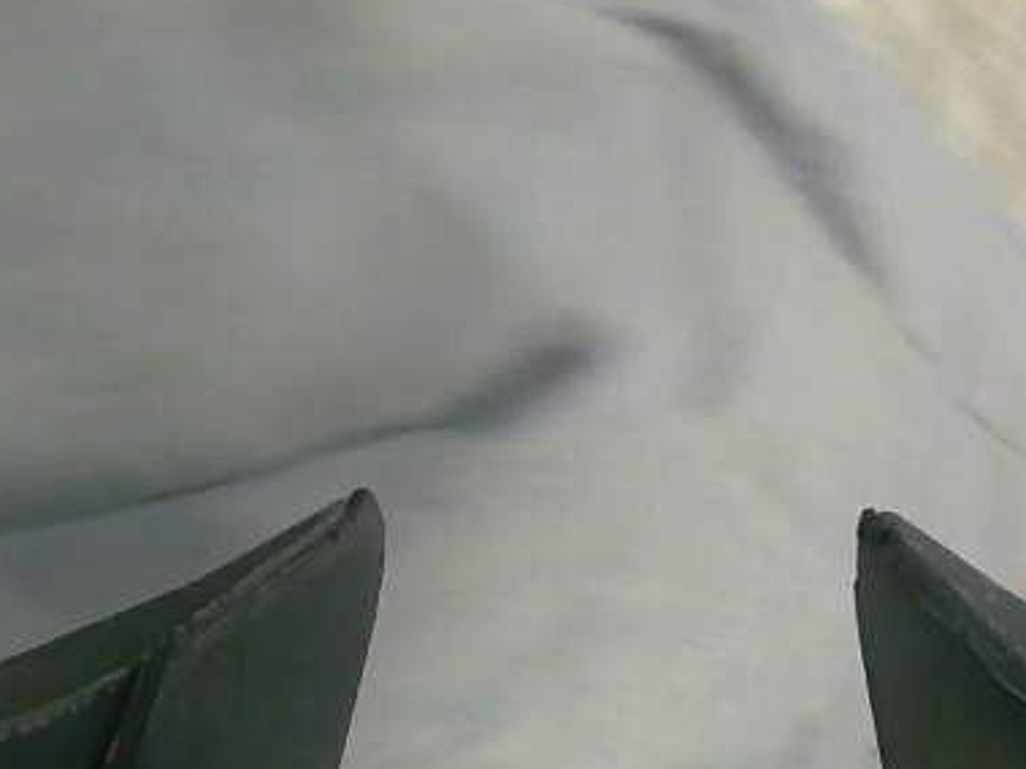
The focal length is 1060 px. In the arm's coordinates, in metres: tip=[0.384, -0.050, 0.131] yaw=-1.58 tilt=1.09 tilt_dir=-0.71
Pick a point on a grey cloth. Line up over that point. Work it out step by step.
Grey cloth: pixel (301, 123)
Going straight down, the gripper lands at: (199, 434)
Gap right in the image ~ 0.024 m
Gap up in the image ~ 0.066 m
Image right, in the arm's axes = (cos(yaw), sin(yaw)) = (cos(-1.58), sin(-1.58)) = (-0.009, -1.000)
Image up, in the arm's axes = (-sin(yaw), cos(yaw)) = (1.000, -0.009)
Move = gap right * image right + gap up * image up = 0.024 * (-0.009, -1.000) + 0.066 * (1.000, -0.009) = (0.066, -0.025) m
Goal = tip + move = (0.384, -0.050) + (0.066, -0.025) = (0.450, -0.075) m
Distance to move = sqrt(0.066**2 + (-0.025)**2) = 0.071 m
Already lined up (within 0.02 m)? 0.071 >= 0.02, so no
